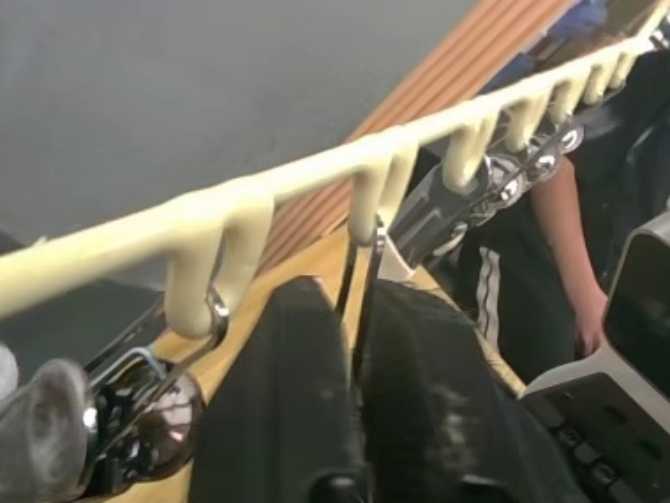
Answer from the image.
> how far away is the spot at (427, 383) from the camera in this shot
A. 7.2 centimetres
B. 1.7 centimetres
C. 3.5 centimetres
A.
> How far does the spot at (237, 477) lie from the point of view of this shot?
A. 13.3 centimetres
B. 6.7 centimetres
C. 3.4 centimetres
B.
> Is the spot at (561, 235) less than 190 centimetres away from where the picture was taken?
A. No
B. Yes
B.
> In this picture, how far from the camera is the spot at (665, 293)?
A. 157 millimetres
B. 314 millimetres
A.
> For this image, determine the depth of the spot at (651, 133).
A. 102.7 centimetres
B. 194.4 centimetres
A.
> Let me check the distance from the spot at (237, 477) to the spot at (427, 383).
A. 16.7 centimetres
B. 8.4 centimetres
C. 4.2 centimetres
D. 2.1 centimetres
D.
